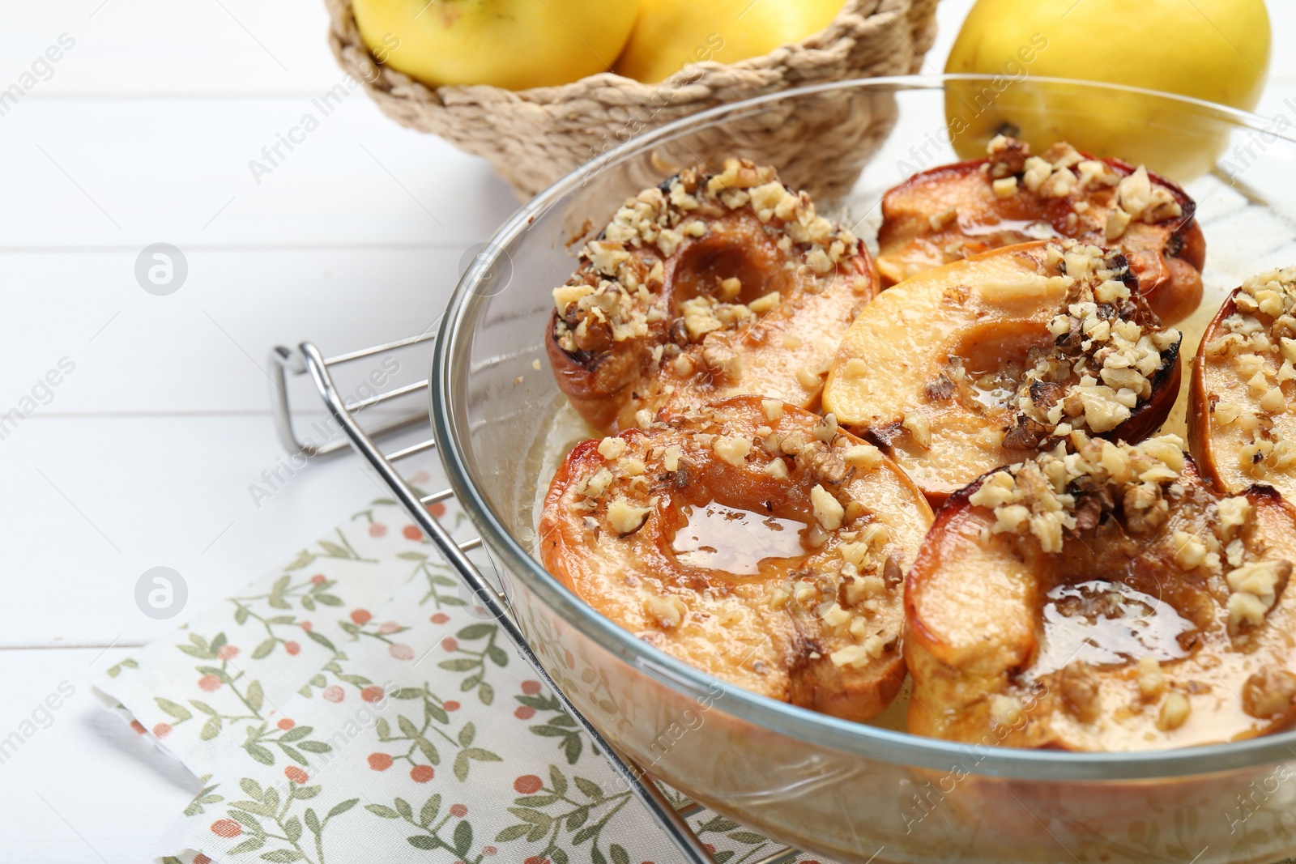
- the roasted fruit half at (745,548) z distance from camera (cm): 38.3
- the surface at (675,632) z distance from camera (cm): 36.0
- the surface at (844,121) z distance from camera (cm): 50.8
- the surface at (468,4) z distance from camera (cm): 50.9
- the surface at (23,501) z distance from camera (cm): 52.3
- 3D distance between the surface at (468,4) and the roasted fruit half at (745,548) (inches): 8.1
